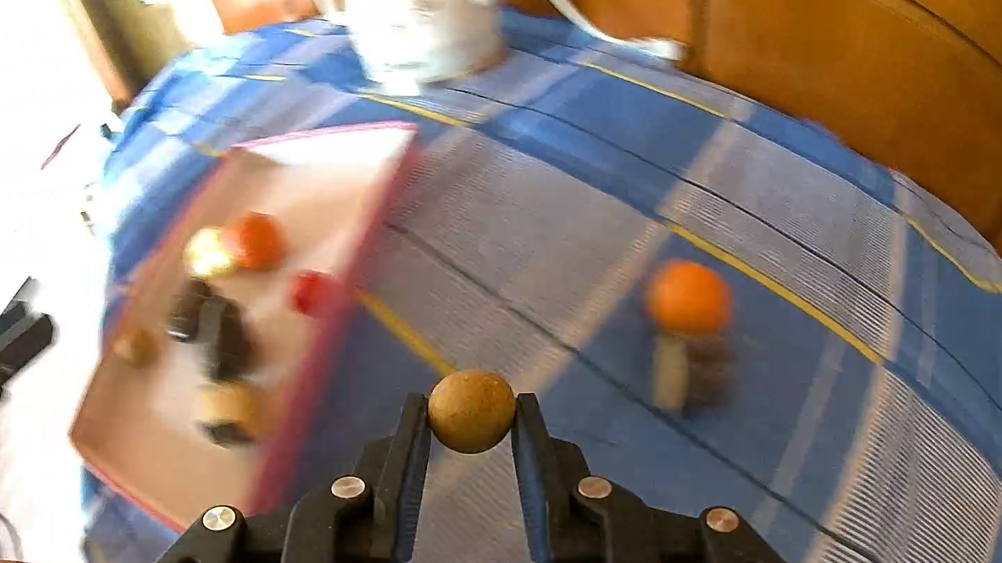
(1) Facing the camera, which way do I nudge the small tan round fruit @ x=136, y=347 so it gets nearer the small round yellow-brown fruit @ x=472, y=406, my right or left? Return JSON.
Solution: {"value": "left"}
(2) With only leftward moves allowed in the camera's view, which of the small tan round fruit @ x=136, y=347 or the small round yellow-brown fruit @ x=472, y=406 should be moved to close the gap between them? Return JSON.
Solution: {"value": "the small round yellow-brown fruit"}
